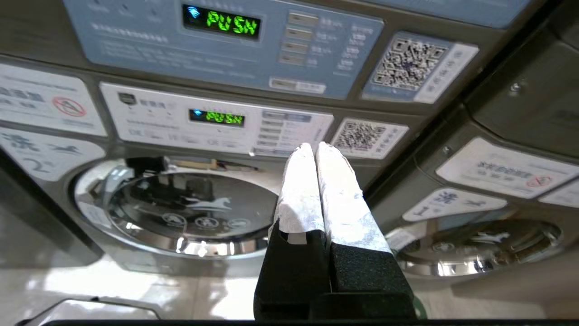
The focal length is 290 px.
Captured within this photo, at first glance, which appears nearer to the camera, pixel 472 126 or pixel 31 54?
pixel 31 54

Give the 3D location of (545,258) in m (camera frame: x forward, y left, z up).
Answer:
(0.953, -0.819, -0.307)

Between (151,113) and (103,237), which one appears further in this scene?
(103,237)

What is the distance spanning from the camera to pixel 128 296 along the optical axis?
105.4 centimetres

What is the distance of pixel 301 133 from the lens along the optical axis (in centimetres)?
40.9

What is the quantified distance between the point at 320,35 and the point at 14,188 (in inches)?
28.37

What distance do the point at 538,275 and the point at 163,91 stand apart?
131.2 cm

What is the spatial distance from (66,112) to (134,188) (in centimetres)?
22.3

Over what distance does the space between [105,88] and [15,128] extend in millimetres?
180

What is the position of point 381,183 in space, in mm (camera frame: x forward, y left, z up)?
(638, -193, -43)

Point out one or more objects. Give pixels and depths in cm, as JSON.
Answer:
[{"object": "blue dryer panel", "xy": [226, 41], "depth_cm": 28.3}, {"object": "chrome-ringed washer door", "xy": [181, 213], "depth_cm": 66.4}]

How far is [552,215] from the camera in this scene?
1.965 ft

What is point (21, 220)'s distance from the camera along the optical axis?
0.714m

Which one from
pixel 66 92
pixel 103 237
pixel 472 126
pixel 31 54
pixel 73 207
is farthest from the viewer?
pixel 103 237

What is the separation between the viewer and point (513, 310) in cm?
143.7

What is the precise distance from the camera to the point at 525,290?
121.9cm

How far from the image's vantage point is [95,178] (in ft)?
1.689

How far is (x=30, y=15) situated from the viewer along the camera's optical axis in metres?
0.261
